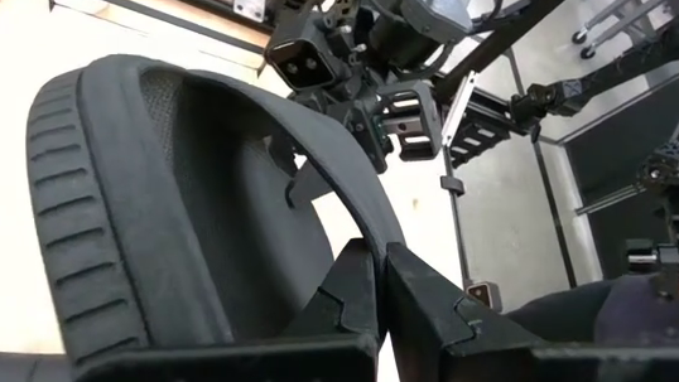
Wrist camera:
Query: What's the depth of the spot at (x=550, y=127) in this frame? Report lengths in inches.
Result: 121.8 in
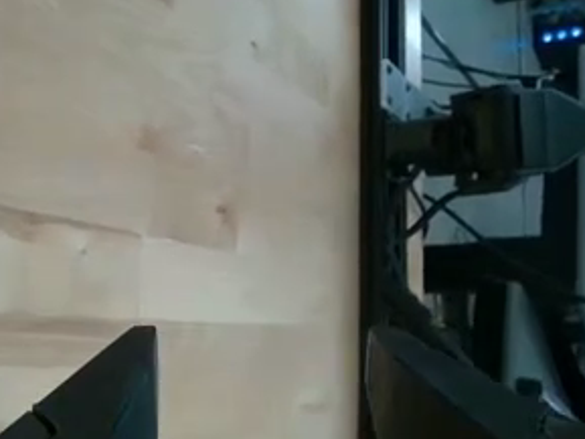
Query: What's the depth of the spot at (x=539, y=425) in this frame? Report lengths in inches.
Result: 2.9 in
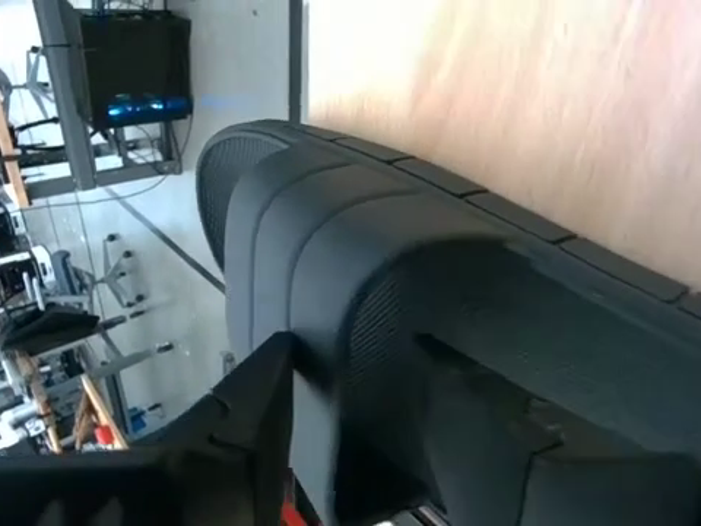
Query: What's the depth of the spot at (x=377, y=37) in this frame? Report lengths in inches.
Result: 5.8 in
